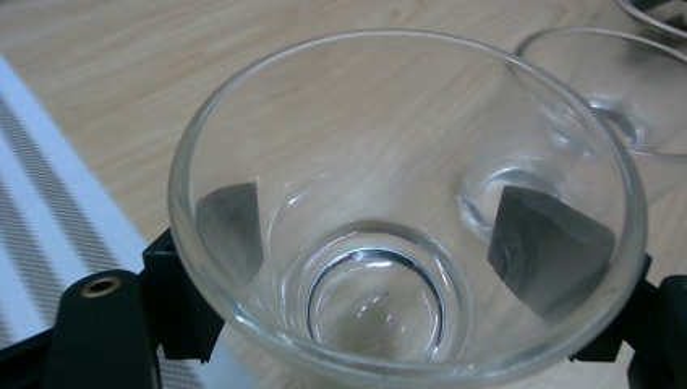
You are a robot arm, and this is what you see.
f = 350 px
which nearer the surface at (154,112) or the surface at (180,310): surface at (180,310)
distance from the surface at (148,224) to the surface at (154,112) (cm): 8.9
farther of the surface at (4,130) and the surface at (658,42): surface at (658,42)
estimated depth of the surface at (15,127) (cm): 22.0
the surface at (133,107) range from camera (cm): 23.2
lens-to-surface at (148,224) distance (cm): 17.9
